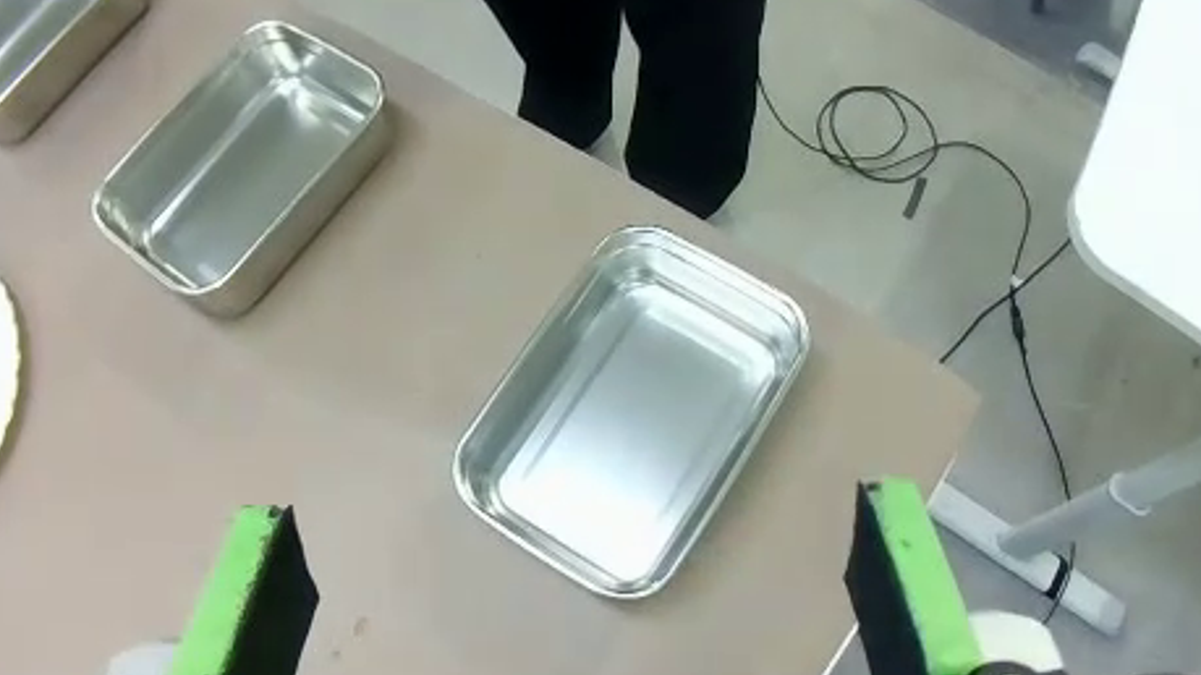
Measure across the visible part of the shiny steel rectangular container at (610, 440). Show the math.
Actual size ≈ 18.8 cm
Edge pixels: (537, 552), (728, 265)
Size in the image = √((728 - 537)² + (552 - 265)²) = 345 px
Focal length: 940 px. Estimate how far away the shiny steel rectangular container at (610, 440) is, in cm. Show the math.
Depth = focal length × actual size / size in the image = 940 × 18.8 / 345 = 51.2 cm
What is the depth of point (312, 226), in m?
0.578
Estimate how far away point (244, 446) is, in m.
0.543
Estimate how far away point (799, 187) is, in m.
1.613
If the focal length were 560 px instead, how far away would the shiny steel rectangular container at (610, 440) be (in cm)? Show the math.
Depth = focal length × actual size / size in the image = 560 × 18.8 / 345 = 30.5 cm
